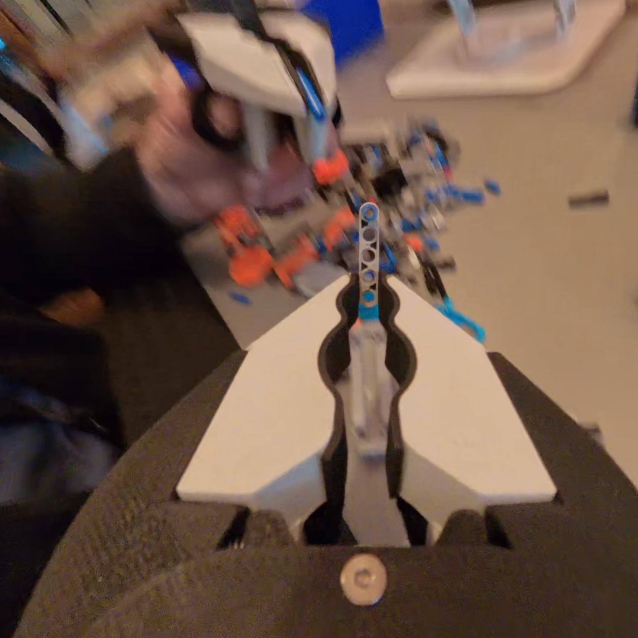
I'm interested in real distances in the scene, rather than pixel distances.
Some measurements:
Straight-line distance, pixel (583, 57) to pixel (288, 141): 312 mm.
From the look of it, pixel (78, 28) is 2254 mm from the camera.
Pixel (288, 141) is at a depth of 244 mm.
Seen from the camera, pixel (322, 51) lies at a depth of 171 mm.
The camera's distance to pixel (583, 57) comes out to 329 mm.
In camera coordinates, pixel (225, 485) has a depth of 68 mm.
